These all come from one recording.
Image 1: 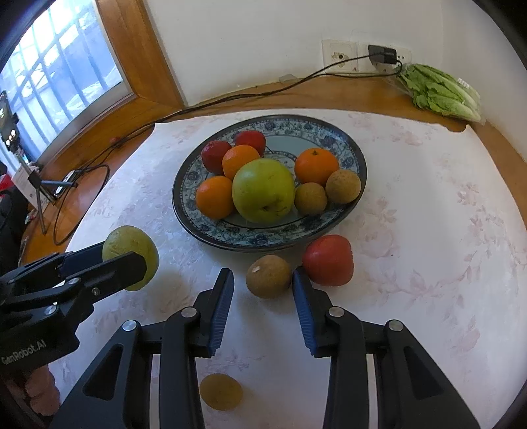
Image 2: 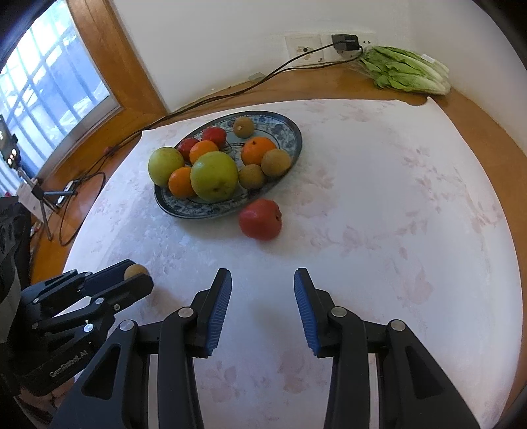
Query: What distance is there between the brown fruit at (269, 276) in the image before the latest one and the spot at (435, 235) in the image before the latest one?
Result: Around 13.6 cm.
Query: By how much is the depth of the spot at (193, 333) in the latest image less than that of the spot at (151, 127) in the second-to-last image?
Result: 30.7 cm.
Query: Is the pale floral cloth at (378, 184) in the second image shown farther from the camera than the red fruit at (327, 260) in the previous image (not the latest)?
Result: Yes.
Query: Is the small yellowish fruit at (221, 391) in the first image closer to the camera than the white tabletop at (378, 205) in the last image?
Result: Yes.
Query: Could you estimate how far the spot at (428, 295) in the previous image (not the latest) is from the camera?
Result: Around 9.8 cm.
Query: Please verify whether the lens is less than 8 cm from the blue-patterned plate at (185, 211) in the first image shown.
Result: No.
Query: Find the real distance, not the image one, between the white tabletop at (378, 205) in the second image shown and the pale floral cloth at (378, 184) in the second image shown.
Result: Around 2.4 cm.
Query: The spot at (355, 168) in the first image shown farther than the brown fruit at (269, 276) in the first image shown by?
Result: Around 4.6 cm.
